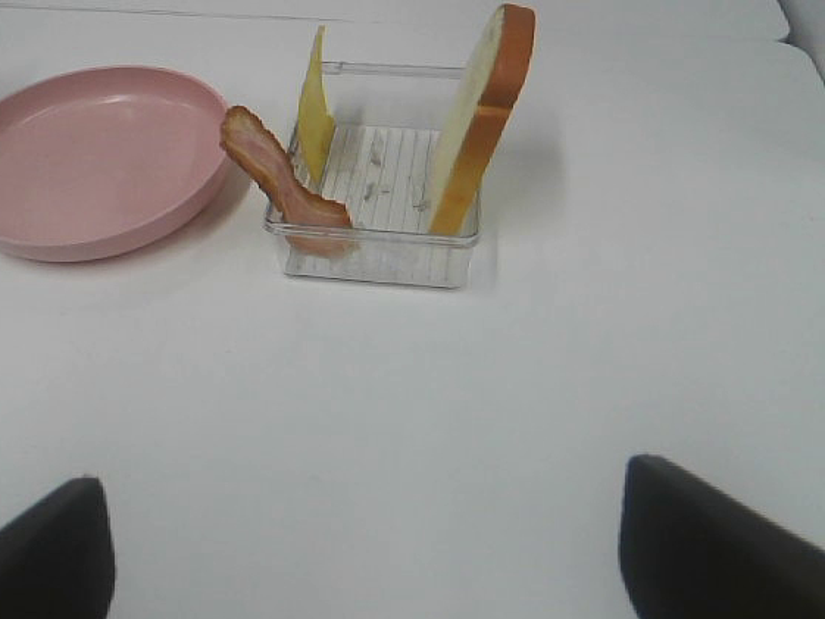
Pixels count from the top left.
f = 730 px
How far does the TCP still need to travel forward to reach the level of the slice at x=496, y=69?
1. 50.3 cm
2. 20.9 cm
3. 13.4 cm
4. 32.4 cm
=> 4. 32.4 cm
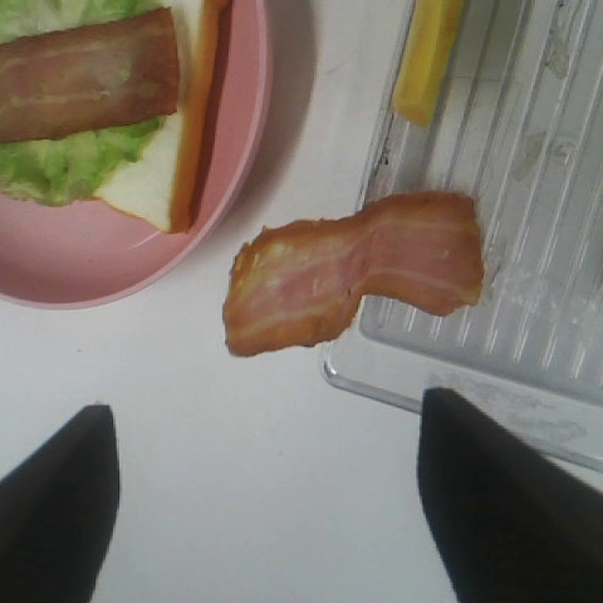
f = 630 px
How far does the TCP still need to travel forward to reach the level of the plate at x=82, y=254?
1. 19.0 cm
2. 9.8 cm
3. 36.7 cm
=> 1. 19.0 cm
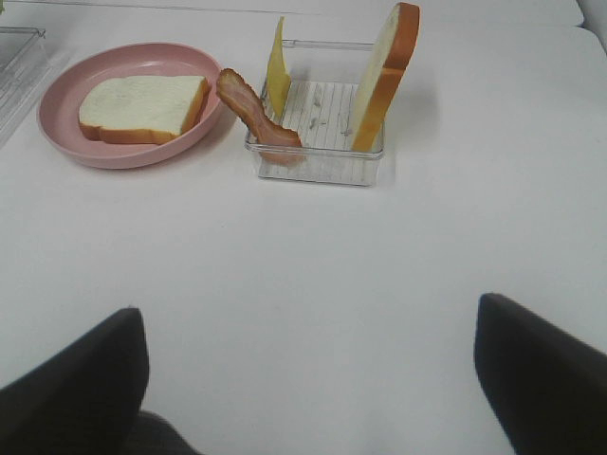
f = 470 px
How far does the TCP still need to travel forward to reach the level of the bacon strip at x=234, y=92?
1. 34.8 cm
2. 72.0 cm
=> 1. 34.8 cm
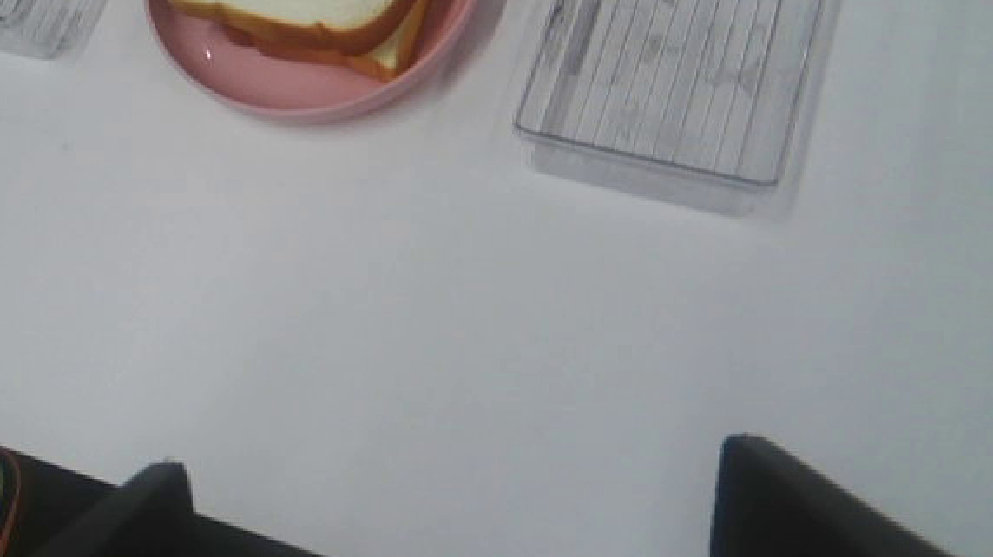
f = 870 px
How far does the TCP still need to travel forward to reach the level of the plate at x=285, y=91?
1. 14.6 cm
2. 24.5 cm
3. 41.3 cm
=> 3. 41.3 cm
